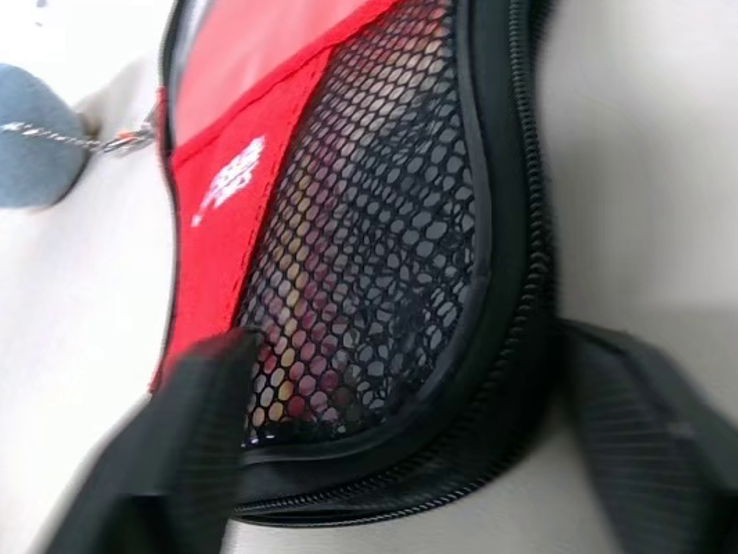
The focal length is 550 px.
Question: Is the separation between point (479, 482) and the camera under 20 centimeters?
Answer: Yes.

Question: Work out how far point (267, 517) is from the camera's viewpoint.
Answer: 10.2 centimeters.

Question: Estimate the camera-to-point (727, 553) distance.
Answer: 6.5 centimeters.

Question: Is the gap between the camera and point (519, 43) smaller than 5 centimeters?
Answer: No.

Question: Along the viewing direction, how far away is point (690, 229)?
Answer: 10.0 centimeters.

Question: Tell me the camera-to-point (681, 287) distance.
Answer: 9.7 centimeters.

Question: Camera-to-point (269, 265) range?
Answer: 12.7 centimeters.

